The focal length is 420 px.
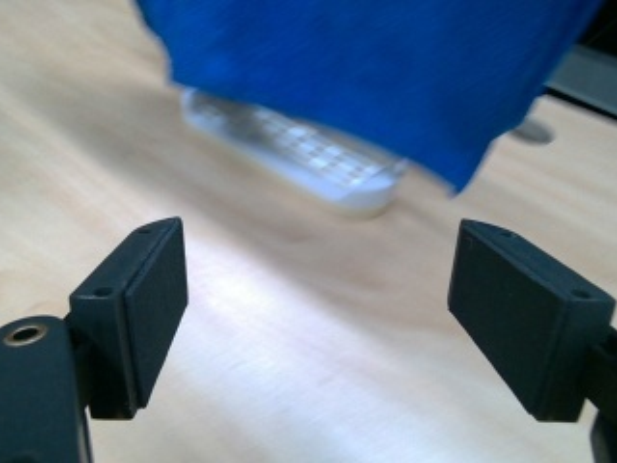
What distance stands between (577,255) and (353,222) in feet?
0.485

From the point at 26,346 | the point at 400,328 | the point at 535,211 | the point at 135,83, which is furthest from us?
the point at 135,83

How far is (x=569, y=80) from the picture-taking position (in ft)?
4.739

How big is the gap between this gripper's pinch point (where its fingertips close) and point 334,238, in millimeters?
143

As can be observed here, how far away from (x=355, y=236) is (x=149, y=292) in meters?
0.189

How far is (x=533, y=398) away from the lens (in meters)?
0.078

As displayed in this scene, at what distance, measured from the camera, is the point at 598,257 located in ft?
0.924

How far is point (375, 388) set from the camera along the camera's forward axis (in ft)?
0.637

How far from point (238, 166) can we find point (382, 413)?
0.584 feet

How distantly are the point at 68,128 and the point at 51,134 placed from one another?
1.2 centimetres

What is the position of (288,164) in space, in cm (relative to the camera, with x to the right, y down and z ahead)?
(-1.3, -4.2, 26.7)

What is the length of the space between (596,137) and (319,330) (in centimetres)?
34.9

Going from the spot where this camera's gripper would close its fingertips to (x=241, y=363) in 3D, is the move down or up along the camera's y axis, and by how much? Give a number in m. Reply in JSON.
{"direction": "down", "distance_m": 0.054}

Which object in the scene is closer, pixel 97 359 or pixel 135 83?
pixel 97 359

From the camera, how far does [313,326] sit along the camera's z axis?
0.210 metres

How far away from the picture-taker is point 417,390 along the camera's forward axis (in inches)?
7.75

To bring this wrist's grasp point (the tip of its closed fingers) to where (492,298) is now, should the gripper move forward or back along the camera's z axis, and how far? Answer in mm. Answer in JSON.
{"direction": "back", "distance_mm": 23}

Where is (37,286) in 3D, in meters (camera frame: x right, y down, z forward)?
(-0.134, 0.027, 0.199)

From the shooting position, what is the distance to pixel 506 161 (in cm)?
34.5

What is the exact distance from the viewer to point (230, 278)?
0.222m

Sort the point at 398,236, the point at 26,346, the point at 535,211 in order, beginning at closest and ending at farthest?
the point at 26,346, the point at 398,236, the point at 535,211

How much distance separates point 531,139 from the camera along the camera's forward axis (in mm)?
376

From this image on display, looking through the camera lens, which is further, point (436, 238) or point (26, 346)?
point (436, 238)

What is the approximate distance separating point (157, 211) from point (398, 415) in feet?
0.560

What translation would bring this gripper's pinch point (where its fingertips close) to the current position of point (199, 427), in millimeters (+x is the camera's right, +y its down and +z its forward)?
(-47, 74, 56)

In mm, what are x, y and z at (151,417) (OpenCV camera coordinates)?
(-65, 77, 168)

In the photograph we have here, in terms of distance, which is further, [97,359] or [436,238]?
[436,238]
